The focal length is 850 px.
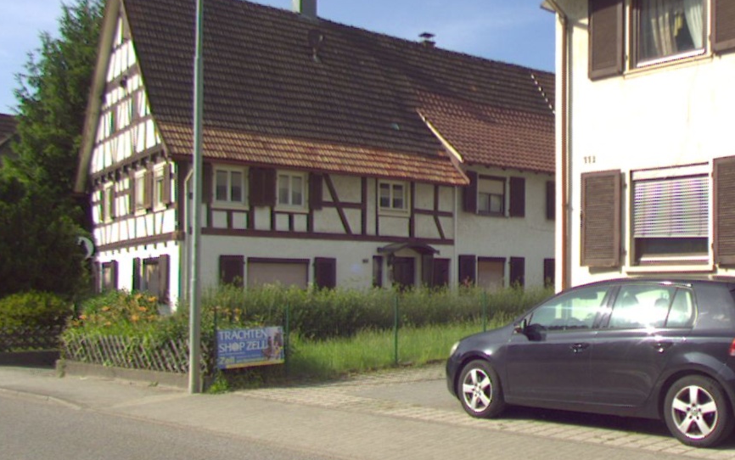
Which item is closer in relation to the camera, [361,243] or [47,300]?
[47,300]

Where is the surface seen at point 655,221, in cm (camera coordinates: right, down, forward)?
(369, -11, 1046)

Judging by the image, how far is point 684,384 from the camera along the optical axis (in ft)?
22.7

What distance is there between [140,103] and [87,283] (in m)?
6.42

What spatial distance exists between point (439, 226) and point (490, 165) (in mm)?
2625

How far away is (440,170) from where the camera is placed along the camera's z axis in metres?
26.5

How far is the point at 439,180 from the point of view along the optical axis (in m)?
25.8

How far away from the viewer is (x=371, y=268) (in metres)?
24.8

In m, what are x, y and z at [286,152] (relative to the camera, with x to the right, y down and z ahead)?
(-2.11, -2.02, 23.80)

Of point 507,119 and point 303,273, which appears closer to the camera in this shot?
point 303,273

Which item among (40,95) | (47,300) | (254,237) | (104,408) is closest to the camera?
(104,408)

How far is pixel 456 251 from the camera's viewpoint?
26331 millimetres

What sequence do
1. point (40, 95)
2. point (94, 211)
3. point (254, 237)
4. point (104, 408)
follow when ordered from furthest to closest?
point (40, 95) → point (94, 211) → point (254, 237) → point (104, 408)

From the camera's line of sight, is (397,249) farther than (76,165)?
No

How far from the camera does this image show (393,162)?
25595 millimetres

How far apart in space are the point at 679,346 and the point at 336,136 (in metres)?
19.1

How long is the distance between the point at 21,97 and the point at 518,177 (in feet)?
55.3

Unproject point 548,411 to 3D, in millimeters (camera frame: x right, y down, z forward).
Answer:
(1791, 1742, 8160)

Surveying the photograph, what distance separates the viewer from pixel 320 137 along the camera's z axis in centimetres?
2496

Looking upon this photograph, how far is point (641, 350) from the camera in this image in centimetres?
722

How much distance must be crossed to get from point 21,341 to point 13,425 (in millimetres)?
9240

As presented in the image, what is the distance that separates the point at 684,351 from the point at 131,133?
2082 centimetres

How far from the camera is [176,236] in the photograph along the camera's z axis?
72.3ft
